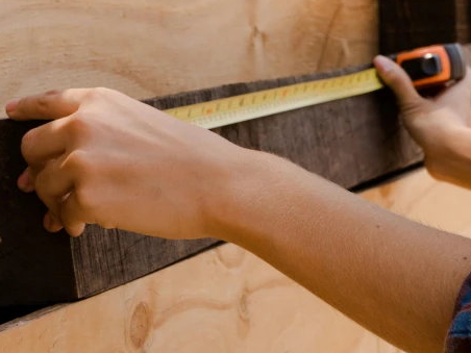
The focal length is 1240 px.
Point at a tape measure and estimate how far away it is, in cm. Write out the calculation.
Position in the image: (323, 90)
Edge pixels: (165, 112), (463, 58)
Apparent size = √((463 − 165)² + (112 − 58)²) = 303 px
True size ≈ 36.0 cm
Distance from the camera = focal length × true size ÷ apparent size = 1240 × 36.0 ÷ 303 = 147.3 cm
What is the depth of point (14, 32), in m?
1.24
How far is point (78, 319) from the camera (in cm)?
116.8
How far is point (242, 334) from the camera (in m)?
1.41
